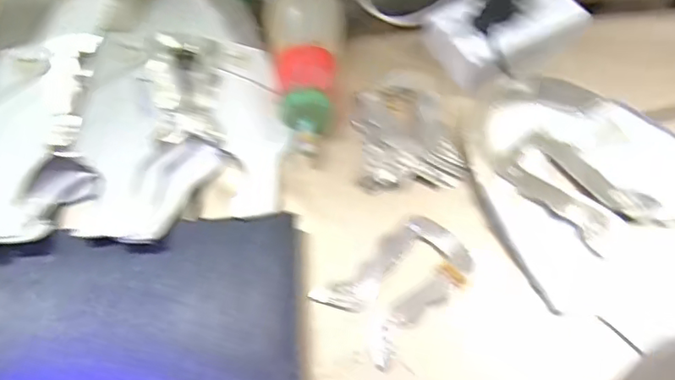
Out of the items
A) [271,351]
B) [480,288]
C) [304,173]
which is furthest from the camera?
[304,173]

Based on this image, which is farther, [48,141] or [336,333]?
[48,141]

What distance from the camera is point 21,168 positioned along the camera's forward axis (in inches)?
18.42

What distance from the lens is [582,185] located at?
0.450 meters

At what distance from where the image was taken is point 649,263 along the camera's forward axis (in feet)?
1.378

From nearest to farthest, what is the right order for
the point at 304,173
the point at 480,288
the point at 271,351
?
the point at 271,351 < the point at 480,288 < the point at 304,173

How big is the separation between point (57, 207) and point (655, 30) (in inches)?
21.66

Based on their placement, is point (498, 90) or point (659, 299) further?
point (498, 90)

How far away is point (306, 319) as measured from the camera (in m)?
0.406

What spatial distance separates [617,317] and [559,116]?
17.0 centimetres

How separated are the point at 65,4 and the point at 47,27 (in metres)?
0.026

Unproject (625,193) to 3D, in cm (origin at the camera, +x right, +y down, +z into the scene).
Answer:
(22.0, 0.3, 44.2)

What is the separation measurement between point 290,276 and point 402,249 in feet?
0.287

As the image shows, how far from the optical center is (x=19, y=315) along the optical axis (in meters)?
0.403

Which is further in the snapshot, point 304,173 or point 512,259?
point 304,173

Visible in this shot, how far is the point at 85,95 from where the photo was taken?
1.530 ft

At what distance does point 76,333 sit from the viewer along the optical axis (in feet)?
1.270

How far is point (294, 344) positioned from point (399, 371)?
0.244ft

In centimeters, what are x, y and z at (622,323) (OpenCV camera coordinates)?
(19.5, 9.1, 39.5)

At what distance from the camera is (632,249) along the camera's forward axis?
0.426 m

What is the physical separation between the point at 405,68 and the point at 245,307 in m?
0.258

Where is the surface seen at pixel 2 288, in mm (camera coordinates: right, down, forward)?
(-247, 72, 416)

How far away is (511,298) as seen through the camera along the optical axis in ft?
1.363
